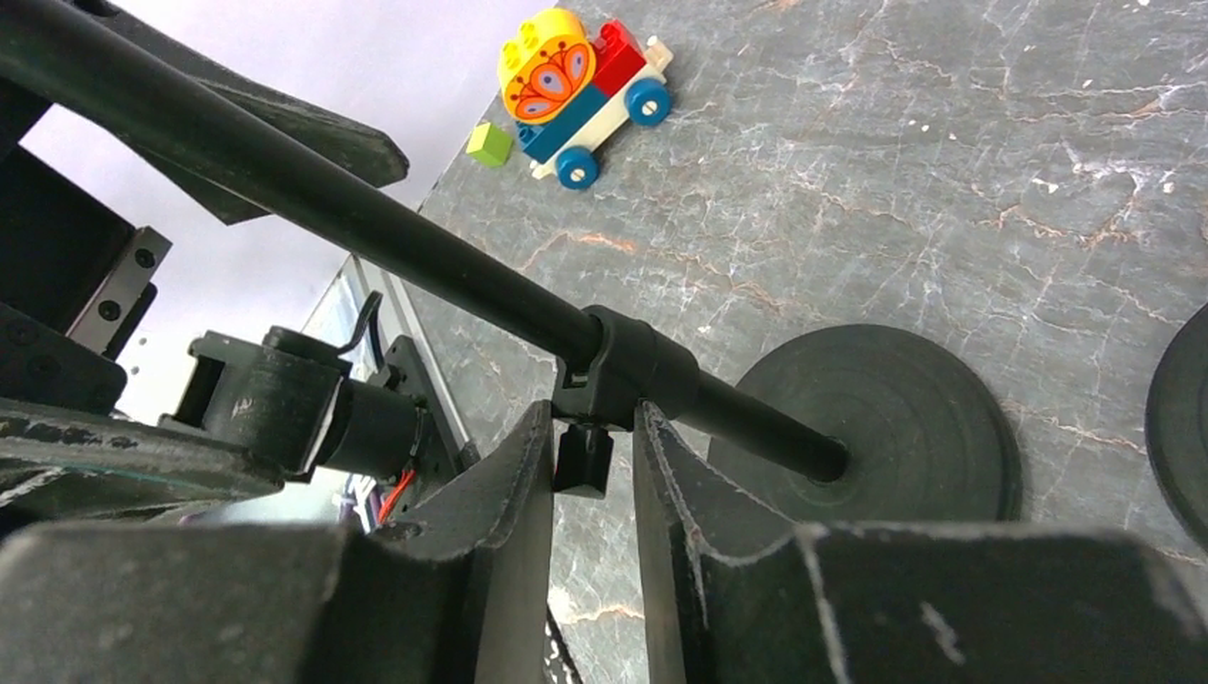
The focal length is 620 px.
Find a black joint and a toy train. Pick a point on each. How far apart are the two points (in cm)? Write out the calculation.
Black joint: pixel (584, 445), depth ≈ 13.7 cm
Toy train: pixel (580, 84), depth ≈ 37.1 cm
Gap across the image ≈ 18.0 cm
Depth gap = 37.1 − 13.7 = 23.4 cm
Straight-line distance = √(gap across the image² + depth gap²) = √(18.0² + 23.4²) = 29.5 cm
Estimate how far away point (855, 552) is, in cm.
3.4
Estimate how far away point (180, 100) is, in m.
0.087
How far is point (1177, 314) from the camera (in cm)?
18.7
